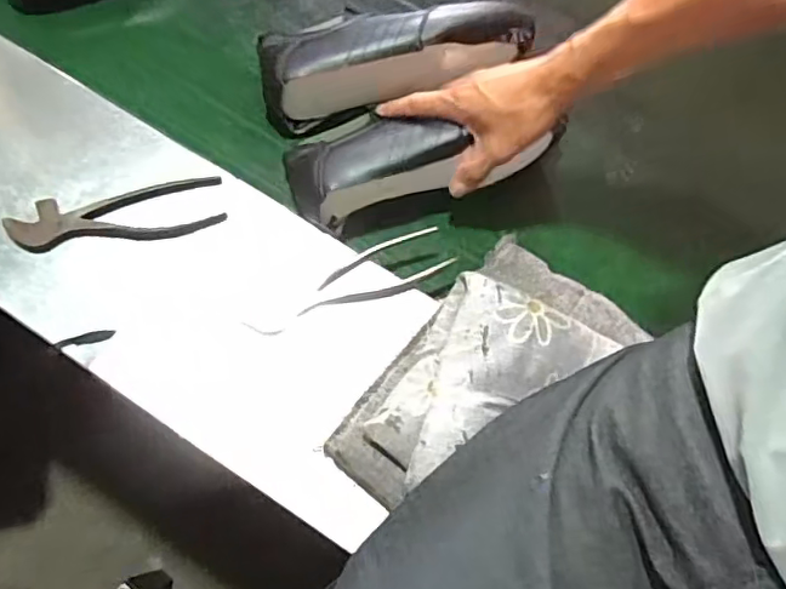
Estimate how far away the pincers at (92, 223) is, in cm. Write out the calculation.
Edge pixels: (14, 241), (225, 213)
Physical size across the line of sight ~ 19.5 cm
Apparent size = sqrt((225 - 14)**2 + (241 - 213)**2) = 213 px
Focal length ~ 680 px
Distance from the camera = focal length * physical size / apparent size = 680 * 19.5 / 213 = 62.3 cm
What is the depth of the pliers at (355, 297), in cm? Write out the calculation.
Edge pixels: (254, 332), (453, 258)
Physical size across the line of sight ~ 18.8 cm
Apparent size = sqrt((453 - 254)**2 + (332 - 258)**2) = 212 px
Distance from the camera = focal length * physical size / apparent size = 680 * 18.8 / 212 = 60.3 cm
